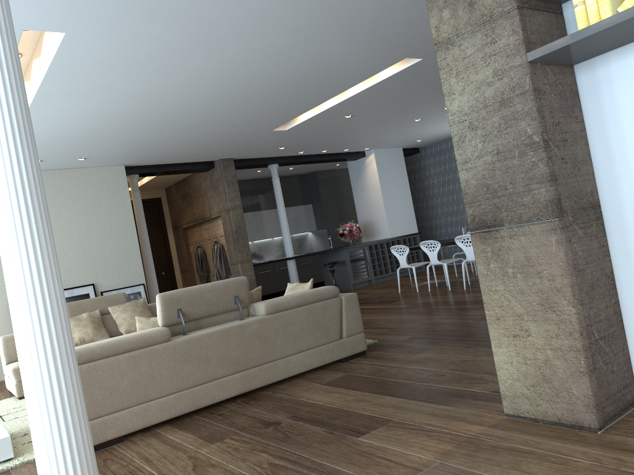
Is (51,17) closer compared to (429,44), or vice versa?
(51,17)

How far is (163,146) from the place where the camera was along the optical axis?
840cm

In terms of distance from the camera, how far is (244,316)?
15.4ft

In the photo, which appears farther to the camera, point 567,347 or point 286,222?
point 286,222

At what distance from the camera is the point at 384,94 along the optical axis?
7716 millimetres

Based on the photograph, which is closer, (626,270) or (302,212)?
(626,270)

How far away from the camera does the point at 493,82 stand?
8.85 feet

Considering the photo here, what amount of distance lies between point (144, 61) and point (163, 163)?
16.0 ft

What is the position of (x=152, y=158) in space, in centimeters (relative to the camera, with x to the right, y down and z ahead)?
(-272, -131, 910)

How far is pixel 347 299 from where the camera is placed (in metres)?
5.01

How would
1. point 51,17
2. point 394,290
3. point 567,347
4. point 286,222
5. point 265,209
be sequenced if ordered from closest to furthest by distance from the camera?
point 567,347 → point 51,17 → point 394,290 → point 286,222 → point 265,209

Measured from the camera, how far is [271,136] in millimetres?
9137

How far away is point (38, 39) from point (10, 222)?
3.67 m

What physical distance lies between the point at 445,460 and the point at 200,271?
972cm

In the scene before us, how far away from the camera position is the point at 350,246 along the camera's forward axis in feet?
38.6

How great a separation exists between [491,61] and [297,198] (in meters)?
11.8

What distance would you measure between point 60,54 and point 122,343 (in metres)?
2.43

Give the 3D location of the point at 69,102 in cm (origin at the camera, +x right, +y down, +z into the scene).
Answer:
(-254, -139, 563)

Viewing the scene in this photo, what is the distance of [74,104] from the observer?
5.72 meters

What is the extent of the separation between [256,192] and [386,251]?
3624mm

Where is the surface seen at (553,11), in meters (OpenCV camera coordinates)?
(1.18, -1.12, 2.73)

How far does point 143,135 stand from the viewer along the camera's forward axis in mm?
7511

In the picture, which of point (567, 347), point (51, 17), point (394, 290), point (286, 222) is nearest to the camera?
point (567, 347)
